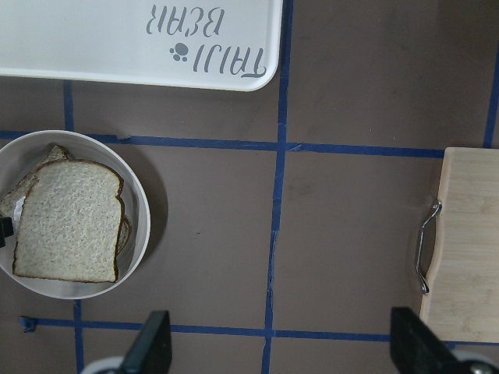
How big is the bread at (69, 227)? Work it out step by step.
True size: about 13.4 cm
Endpoints: (63, 280), (77, 159)
Size in pixels = sqrt((77 - 63)^2 + (280 - 159)^2) = 122 px
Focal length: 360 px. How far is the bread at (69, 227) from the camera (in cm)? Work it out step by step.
Distance = focal length * true size / size in pixels = 360 * 13.4 / 122 = 39.5 cm
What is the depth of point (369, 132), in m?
0.413
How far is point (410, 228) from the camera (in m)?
0.433
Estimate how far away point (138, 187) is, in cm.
40.1
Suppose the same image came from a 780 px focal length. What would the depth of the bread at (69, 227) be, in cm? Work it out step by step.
Distance = focal length * true size / size in pixels = 780 * 13.4 / 122 = 85.7 cm
